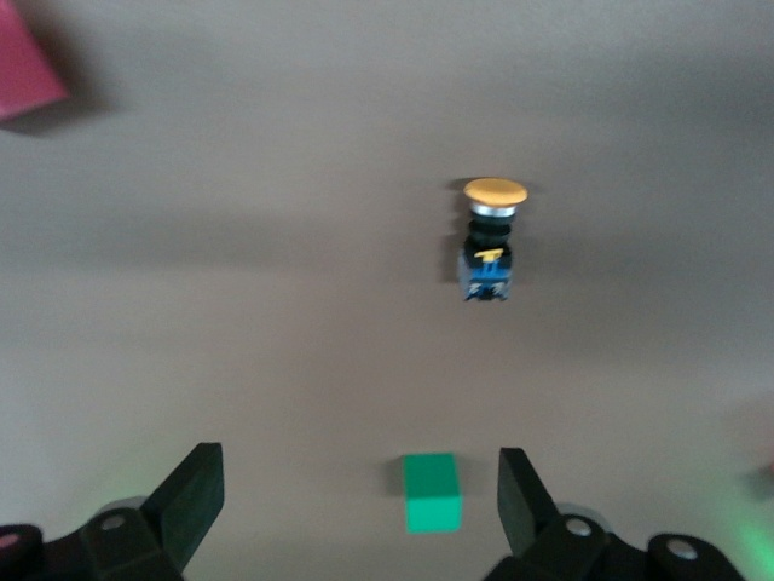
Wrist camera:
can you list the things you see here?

there's a green block, a push button with a yellow-orange cap, part of a pink block, a bit of something reddish at the right edge, and two black gripper fingers.

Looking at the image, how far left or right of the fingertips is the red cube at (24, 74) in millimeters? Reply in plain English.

182 millimetres left or so.

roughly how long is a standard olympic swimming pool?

50 metres

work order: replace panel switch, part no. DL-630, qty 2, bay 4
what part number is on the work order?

the part number is DL-630.

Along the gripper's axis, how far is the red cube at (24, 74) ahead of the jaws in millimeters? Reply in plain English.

Close to 95 millimetres.

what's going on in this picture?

a robot gripper's two black fingers are over a grey surface with a green block near them, a yellow-capped push button further off, and a pink block partly in view at the corner.

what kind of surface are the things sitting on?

a plain grey surface

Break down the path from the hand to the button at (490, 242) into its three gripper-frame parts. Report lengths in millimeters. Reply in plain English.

Roughly 76 millimetres right, 84 millimetres up and 153 millimetres forward.

